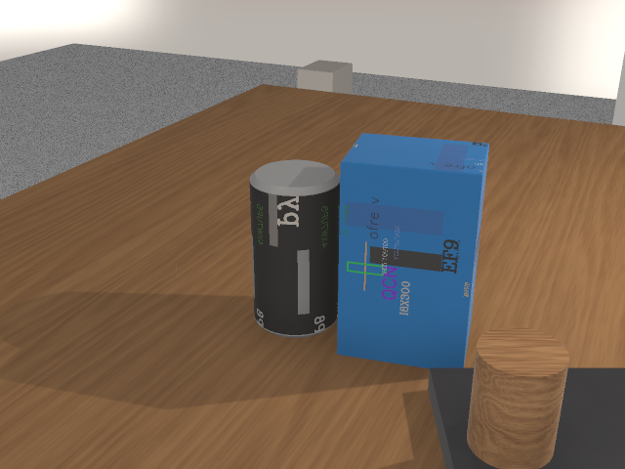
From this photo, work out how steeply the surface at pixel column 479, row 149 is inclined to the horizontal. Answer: Roughly 0°.
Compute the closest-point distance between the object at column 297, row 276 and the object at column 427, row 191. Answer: Roughly 1.0 centimetres.
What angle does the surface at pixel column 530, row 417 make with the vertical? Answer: Roughly 0°.
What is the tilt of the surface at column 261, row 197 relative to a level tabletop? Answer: Roughly 90°.
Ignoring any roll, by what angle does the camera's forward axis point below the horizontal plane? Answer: Roughly 25°.
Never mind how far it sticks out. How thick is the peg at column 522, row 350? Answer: Roughly 4.9 centimetres.
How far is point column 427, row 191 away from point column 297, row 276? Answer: Roughly 12.0 centimetres.
